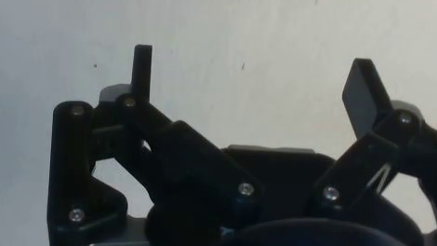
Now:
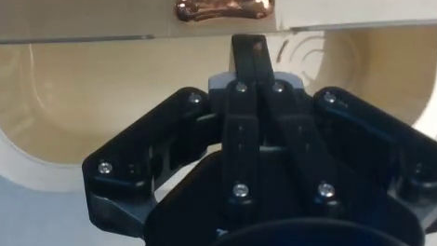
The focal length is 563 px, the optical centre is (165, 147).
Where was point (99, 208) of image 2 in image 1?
moved
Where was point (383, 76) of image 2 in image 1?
out of view
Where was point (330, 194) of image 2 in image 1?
moved
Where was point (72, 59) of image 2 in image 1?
out of view
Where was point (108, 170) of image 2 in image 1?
moved
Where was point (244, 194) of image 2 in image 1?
moved
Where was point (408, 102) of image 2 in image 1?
out of view
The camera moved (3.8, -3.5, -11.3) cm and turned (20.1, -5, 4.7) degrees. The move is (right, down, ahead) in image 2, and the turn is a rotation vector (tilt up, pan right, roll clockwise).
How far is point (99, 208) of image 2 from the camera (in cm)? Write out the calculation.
In image 1: it moved, so can't triangulate
Depth by eye ≈ 16.1 cm
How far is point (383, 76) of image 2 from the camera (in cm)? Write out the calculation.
In image 1: out of view, so can't triangulate
Depth by eye ≈ 45.7 cm
